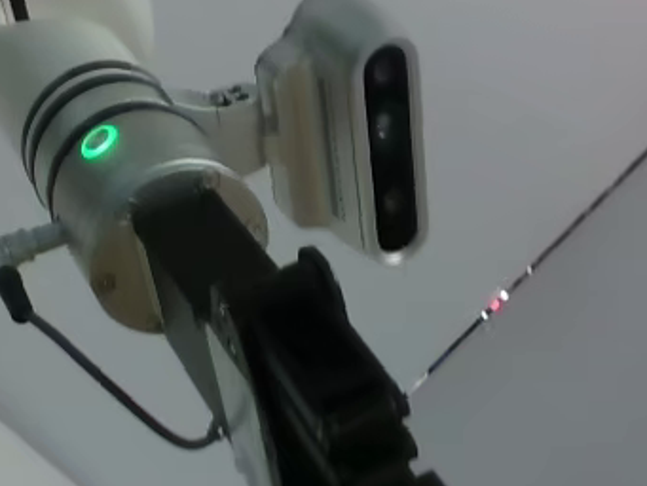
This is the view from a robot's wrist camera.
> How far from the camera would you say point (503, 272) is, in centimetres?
94.6
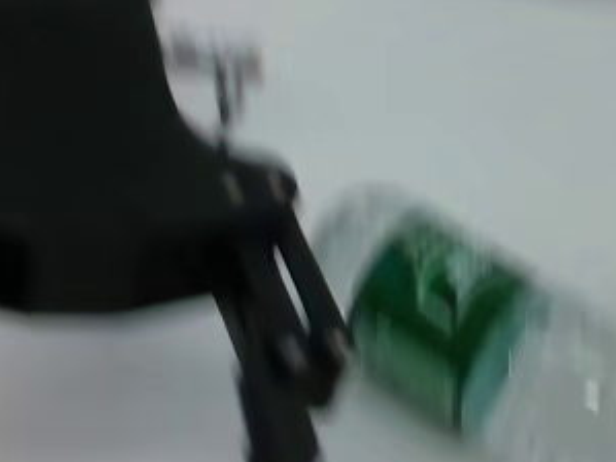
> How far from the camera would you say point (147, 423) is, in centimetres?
46.8
